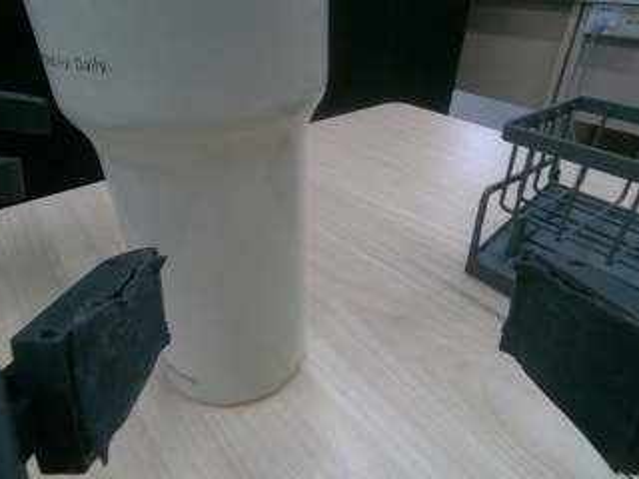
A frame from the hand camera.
Prompt: does the spot at 220,92 sit closer to the lens than the spot at 326,372 does
[1] Yes [2] No
Response: 1

Prompt: Now determine: the spot at 78,72 or the cream cup at 202,180, which is farther from the camera?
[1] the cream cup at 202,180 [2] the spot at 78,72
Response: 1

Prompt: Is the spot at 292,348 farther from the camera than the spot at 266,72, or is it the other way around?
[1] the spot at 266,72 [2] the spot at 292,348
Response: 2

Prompt: Would you say the spot at 34,220 or the spot at 46,110 is farther from the camera?
[1] the spot at 46,110 [2] the spot at 34,220
Response: 2

Prompt: Give an estimate of the distance between the spot at 34,220 and the cream cup at 202,180.
[1] 61.1 cm [2] 30.0 cm [3] 124.6 cm
Response: 2

